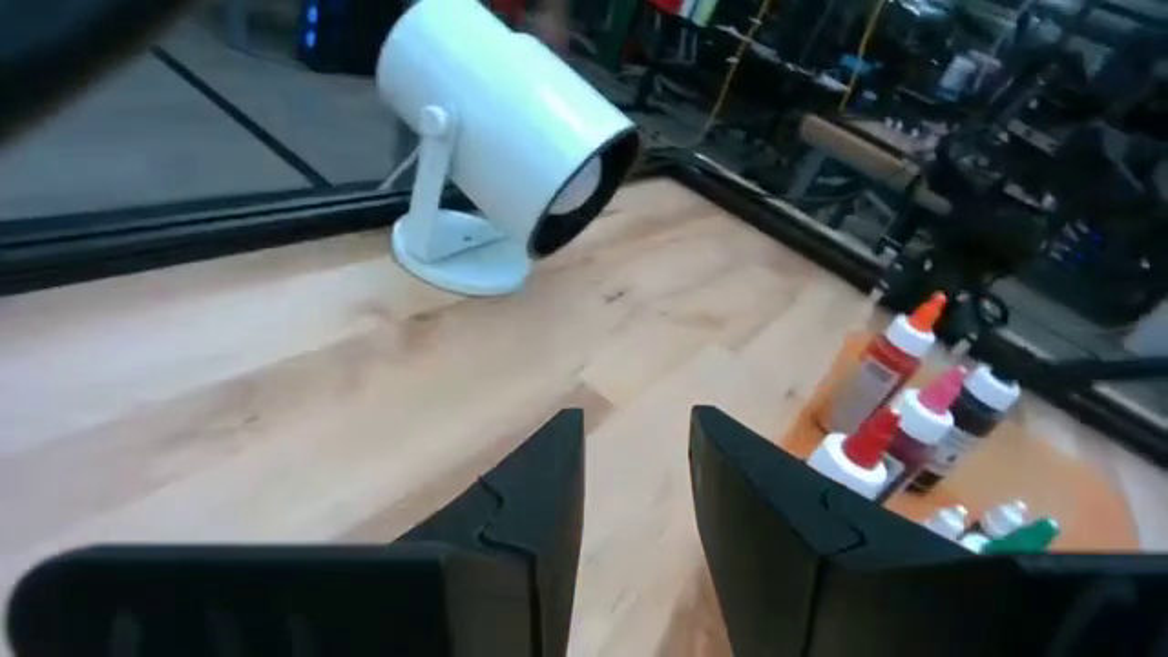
Would the gripper, opening to 6.9 centimetres, be too small for the bottle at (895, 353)?
=> no
The big white cylinder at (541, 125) is the target. Which way does the bottle have to move in the image to reach it, right or left?
=> left
Answer up or down. In the frame, which way is the big white cylinder from the bottle?
=> up
